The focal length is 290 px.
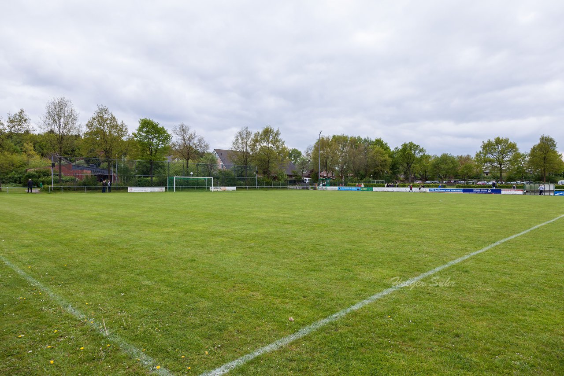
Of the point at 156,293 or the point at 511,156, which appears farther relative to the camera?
the point at 511,156

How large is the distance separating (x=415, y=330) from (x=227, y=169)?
48.5m

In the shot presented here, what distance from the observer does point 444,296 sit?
446 centimetres

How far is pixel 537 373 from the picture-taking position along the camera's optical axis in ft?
8.94

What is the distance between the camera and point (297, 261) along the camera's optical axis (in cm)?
628

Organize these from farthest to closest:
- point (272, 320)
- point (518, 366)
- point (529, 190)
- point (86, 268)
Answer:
point (529, 190) > point (86, 268) > point (272, 320) > point (518, 366)

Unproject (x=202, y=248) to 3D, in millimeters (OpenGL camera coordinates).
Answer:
(-2032, -1545, -7371)

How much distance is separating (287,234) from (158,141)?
45522 mm

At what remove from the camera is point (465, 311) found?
396cm

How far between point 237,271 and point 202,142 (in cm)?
5389

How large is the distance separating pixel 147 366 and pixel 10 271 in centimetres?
471

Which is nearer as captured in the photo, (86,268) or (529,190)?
(86,268)

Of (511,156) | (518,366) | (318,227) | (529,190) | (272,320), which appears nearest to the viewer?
(518,366)

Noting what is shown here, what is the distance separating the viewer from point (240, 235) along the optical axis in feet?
29.6

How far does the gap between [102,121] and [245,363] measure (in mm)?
48690

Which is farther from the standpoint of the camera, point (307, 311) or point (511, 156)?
point (511, 156)

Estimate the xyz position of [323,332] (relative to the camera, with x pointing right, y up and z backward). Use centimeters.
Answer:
(49, -171, -340)

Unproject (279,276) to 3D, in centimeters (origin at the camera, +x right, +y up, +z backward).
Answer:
(-5, -163, -528)

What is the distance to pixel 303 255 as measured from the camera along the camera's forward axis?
22.2 feet

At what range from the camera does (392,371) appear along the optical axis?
2.74 metres

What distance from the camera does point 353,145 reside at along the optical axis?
75438 mm

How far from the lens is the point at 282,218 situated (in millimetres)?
12945

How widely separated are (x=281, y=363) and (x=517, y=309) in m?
3.48
